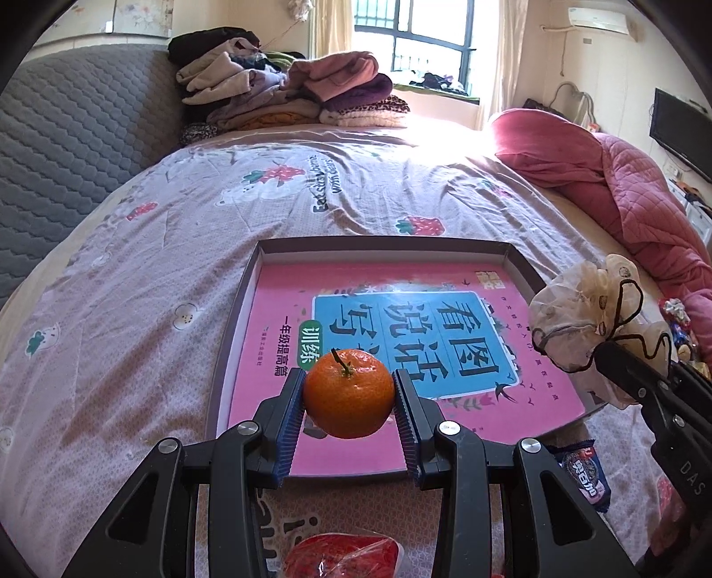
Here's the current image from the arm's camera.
<question>Is the shallow box tray at 240,294 or the pink book at 260,378 the nearer one? Reply in plain English.</question>
<answer>In this photo, of the shallow box tray at 240,294 and the pink book at 260,378, the one closer to the camera is the pink book.</answer>
<question>Work out how far the strawberry-print sheet at 134,289 is from the camera's viewpoint. Reply in plain English.</question>
<answer>Along the camera's viewing axis, the strawberry-print sheet at 134,289 is 24.5 cm out.</answer>
<question>Give your best guess for how wide the small orange tangerine at 348,394 is. Reply in plain English.</question>
<answer>From the image, the width of the small orange tangerine at 348,394 is estimated at 3.7 cm.</answer>
<question>What's the z-distance of the small orange tangerine at 348,394 from the camera? Reply in plain English.</question>
<answer>The camera's distance to the small orange tangerine at 348,394 comes out to 9.8 cm.</answer>
